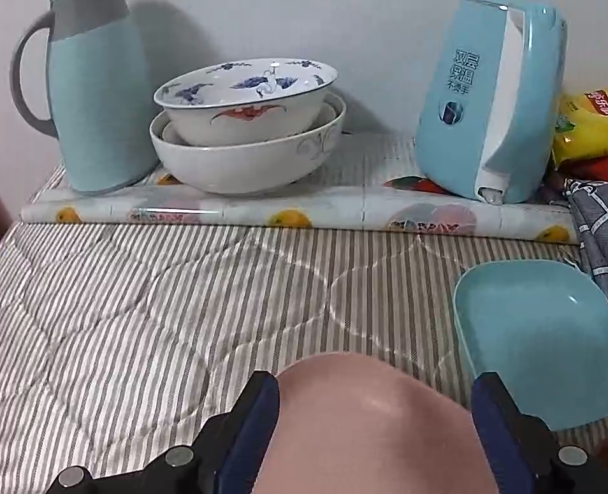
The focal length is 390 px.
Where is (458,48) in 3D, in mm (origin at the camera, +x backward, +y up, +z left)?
(-306, 187, -132)

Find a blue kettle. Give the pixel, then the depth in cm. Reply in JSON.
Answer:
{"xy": [494, 98], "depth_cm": 29.2}

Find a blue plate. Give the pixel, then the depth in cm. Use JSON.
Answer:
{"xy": [542, 340], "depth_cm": 25.0}

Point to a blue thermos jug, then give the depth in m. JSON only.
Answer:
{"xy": [92, 79], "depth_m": 0.329}

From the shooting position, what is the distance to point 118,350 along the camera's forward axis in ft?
0.894

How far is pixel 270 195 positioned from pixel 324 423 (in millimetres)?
216

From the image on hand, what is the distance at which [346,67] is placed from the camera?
44.0 centimetres

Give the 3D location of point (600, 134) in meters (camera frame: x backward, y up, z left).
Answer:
(-0.337, 0.139, -0.326)

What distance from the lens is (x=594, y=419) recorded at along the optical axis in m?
0.180

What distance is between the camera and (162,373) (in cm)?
25.7

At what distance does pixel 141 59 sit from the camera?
0.373 metres

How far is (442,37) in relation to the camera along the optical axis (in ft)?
1.302

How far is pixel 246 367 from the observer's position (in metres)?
0.259

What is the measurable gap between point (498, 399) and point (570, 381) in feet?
0.671

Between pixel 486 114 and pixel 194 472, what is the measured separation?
339 millimetres

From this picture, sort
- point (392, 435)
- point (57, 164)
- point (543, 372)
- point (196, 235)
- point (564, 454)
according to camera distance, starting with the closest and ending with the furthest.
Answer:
1. point (564, 454)
2. point (392, 435)
3. point (543, 372)
4. point (196, 235)
5. point (57, 164)

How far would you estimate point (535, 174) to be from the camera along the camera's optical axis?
33.8cm

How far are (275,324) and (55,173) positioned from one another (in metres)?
0.407

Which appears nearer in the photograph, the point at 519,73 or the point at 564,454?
the point at 564,454

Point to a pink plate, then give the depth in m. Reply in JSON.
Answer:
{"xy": [369, 487], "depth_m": 0.191}

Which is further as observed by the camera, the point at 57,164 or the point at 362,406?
the point at 57,164

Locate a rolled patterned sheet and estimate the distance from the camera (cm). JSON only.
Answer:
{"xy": [293, 216], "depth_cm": 34.0}
